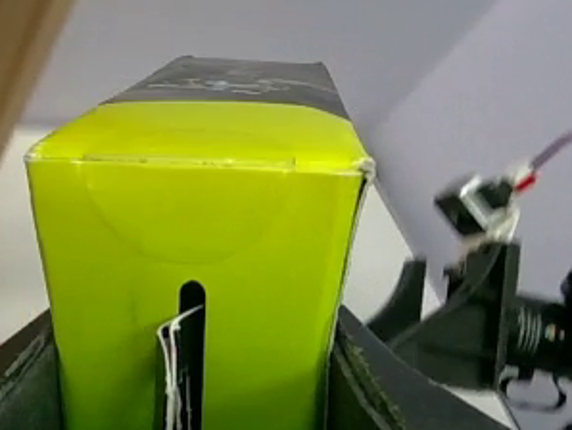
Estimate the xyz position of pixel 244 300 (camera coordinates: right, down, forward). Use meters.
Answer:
(-0.006, 0.013, 0.111)

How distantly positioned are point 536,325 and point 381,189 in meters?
0.62

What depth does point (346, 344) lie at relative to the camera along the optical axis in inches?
4.55

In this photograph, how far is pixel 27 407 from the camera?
0.10 m

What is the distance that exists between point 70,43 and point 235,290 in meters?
0.70

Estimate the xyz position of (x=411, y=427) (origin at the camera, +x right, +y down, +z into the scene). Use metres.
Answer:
(0.014, 0.024, 0.085)

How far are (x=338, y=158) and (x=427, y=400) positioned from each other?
35mm

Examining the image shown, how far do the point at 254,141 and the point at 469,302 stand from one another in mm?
420

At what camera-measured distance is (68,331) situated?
4.47 inches

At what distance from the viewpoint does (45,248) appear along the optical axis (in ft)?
0.36

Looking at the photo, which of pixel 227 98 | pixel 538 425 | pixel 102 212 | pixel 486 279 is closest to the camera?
pixel 102 212

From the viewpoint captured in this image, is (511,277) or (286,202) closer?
(286,202)

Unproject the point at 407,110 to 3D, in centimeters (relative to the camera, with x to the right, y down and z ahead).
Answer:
(18.1, -15.6, 115.0)

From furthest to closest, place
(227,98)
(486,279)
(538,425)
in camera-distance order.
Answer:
(538,425), (486,279), (227,98)

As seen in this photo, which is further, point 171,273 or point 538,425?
point 538,425

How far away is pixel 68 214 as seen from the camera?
10.6 cm

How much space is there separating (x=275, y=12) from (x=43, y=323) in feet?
2.54

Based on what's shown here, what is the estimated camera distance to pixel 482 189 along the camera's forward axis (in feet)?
1.86

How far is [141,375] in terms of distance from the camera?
11.6 centimetres

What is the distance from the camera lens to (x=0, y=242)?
2.377ft

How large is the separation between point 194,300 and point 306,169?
26mm

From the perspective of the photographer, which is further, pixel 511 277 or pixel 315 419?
pixel 511 277

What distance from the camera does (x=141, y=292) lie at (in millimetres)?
111
